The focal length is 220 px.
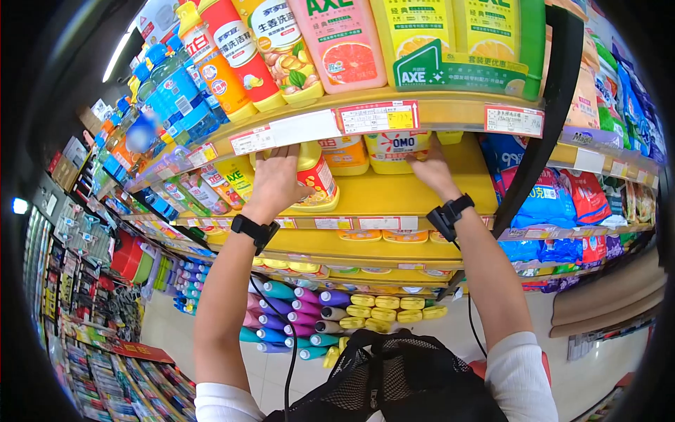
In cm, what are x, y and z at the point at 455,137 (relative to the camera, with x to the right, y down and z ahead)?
(28.7, -20.8, 47.8)

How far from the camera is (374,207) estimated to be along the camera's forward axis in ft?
1.51

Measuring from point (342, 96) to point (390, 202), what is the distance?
10.47 inches

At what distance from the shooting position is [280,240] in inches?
30.79

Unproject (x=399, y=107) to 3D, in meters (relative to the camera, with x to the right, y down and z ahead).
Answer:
(0.064, -0.128, 0.220)

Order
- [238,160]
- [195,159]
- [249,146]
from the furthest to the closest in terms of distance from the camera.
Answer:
[238,160] → [195,159] → [249,146]

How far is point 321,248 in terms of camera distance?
76.9 cm

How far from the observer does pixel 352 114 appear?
24.0cm

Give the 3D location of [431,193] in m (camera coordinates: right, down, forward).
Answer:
(0.183, -0.052, 0.427)

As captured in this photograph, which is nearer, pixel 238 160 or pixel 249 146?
pixel 249 146

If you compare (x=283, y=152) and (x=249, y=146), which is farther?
(x=283, y=152)

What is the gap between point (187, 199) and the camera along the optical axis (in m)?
0.55

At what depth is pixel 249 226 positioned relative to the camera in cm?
29.3

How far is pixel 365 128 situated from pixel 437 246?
0.53 m

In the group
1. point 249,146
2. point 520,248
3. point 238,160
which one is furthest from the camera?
point 520,248

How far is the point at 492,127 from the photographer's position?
0.20 meters

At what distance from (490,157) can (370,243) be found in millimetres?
475

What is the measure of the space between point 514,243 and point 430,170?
486mm

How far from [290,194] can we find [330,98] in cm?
16.3

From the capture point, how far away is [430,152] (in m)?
0.38

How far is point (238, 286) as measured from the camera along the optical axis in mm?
273

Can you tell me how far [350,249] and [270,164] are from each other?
48.8 cm
